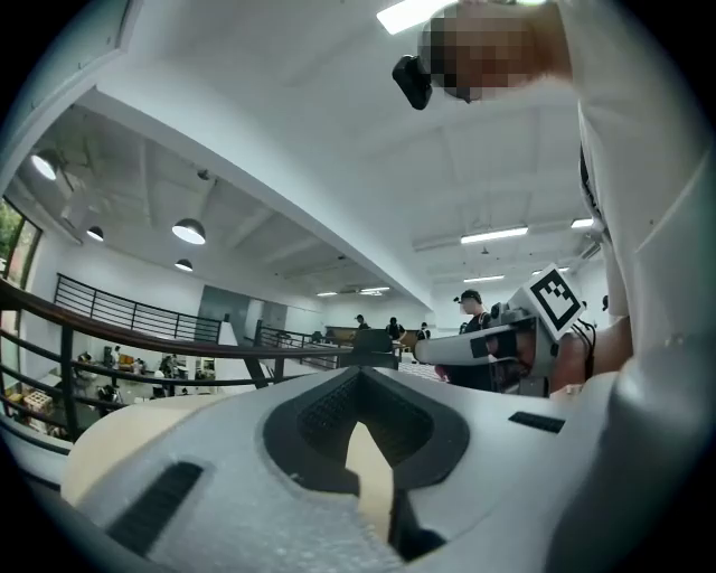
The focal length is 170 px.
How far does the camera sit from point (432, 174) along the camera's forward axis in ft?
8.050

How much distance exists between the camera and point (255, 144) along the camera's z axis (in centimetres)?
102.6

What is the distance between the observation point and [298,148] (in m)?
1.424

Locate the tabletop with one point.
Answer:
(106, 449)

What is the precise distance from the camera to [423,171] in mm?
2449

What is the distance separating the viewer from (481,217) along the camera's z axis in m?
3.180

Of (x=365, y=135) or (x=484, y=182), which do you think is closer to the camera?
(x=365, y=135)

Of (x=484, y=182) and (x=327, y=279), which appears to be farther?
(x=327, y=279)

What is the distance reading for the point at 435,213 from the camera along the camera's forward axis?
334.3cm

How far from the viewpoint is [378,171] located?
8.399 ft

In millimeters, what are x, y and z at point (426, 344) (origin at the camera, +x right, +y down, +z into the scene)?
(76, 65, 173)

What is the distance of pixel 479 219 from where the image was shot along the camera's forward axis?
323.6 cm

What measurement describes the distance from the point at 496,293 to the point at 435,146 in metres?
6.010

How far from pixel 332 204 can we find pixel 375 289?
495.7cm

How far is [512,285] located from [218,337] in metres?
11.435

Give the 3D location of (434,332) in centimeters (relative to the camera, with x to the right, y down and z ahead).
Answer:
(297.8, 185.7, 609.0)

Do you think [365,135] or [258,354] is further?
[365,135]

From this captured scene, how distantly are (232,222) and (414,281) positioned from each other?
5227 millimetres
